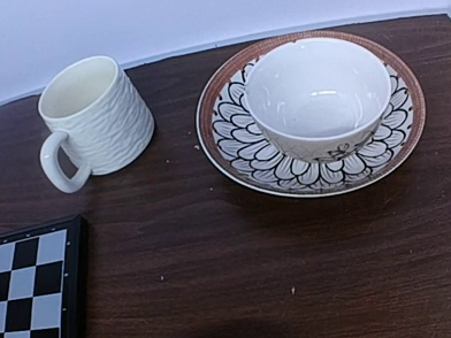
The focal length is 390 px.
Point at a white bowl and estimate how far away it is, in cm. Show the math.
Pixel: (319, 92)
Edge pixels: (246, 100), (388, 100)
Span in pixels = 388 − 246 = 142 px
True span ≈ 11.3 cm
Depth = focal length × true span ÷ span in pixels = 390 × 11.3 ÷ 142 = 31.0 cm
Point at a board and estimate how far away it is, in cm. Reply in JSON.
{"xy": [1, 316], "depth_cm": 30.5}
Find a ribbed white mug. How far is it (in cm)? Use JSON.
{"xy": [97, 115], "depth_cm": 34.2}
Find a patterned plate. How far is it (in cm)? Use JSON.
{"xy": [231, 140], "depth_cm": 35.8}
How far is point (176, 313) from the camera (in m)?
0.290
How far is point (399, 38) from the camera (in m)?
0.415
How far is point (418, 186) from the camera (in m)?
0.300
